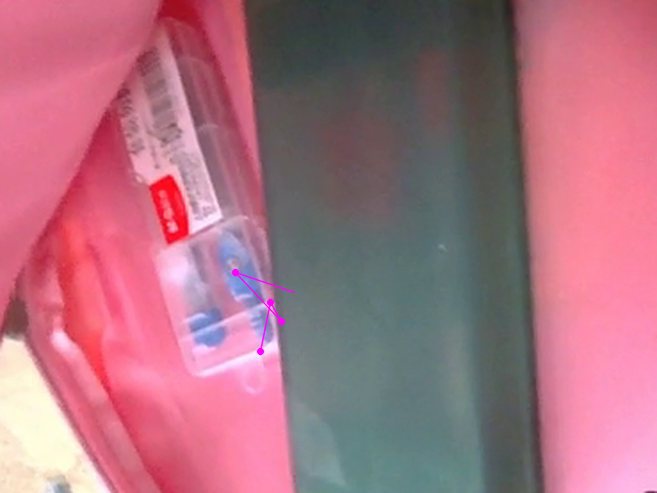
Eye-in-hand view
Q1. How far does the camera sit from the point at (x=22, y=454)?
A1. I'd estimate 53.5 centimetres.

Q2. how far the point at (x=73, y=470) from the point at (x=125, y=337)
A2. They're about 26.6 centimetres apart.

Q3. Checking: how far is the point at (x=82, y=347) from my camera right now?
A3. The point at (x=82, y=347) sits about 25.8 centimetres away.

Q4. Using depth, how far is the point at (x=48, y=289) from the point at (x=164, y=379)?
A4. Close to 5.8 centimetres.

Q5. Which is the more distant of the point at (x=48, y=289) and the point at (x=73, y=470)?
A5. I'd go with the point at (x=73, y=470).

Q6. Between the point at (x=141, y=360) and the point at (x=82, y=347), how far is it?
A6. The distance is about 2.4 centimetres.

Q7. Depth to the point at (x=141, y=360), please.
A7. It's about 25.5 centimetres away.

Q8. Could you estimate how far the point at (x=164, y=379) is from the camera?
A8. That's 25.0 centimetres.

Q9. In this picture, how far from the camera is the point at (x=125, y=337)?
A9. Close to 25.8 centimetres.

